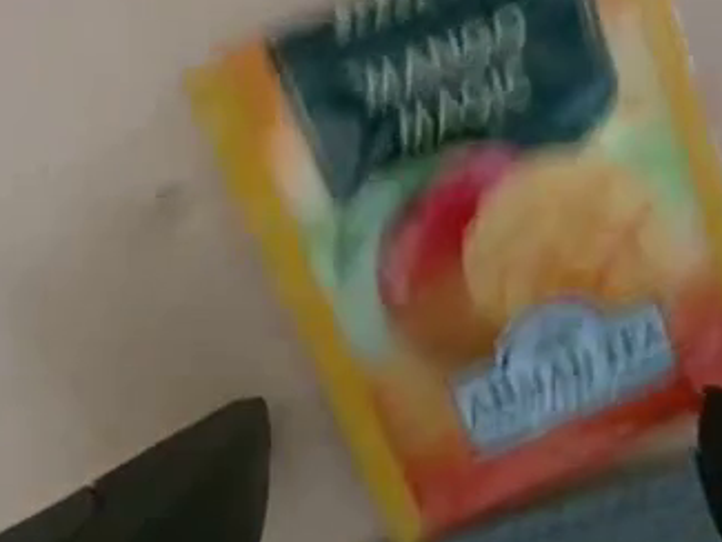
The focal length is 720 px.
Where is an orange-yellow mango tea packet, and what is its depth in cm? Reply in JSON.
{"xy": [456, 125], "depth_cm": 9.8}
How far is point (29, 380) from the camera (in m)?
0.101
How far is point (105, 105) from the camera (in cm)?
9.5
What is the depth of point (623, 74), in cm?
10.0
